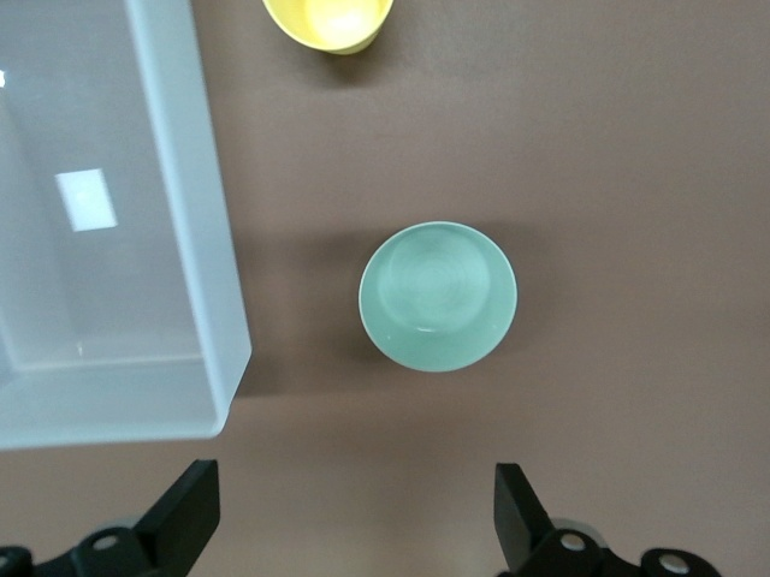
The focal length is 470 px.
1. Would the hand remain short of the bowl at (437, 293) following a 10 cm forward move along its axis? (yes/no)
yes
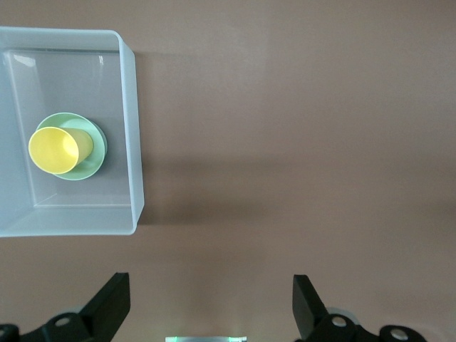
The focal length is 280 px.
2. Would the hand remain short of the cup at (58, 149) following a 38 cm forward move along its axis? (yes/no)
no
